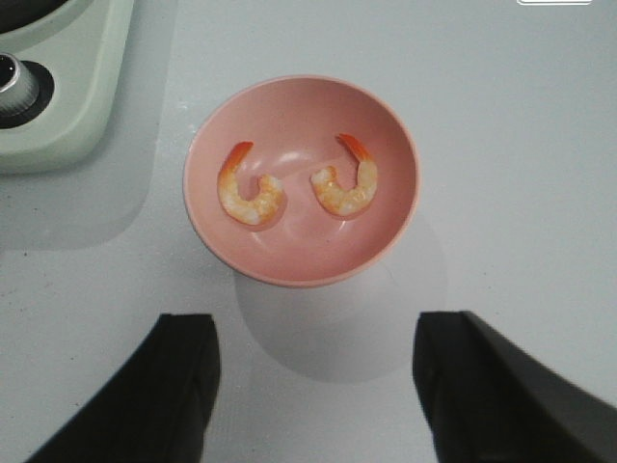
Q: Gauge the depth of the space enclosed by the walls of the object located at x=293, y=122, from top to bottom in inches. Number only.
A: 2.1
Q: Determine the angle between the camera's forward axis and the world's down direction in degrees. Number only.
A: 22
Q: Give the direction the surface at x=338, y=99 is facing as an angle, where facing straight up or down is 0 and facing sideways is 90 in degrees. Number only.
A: 68
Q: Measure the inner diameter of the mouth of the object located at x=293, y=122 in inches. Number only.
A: 5.1
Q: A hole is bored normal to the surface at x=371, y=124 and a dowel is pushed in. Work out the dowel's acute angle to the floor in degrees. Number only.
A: 18
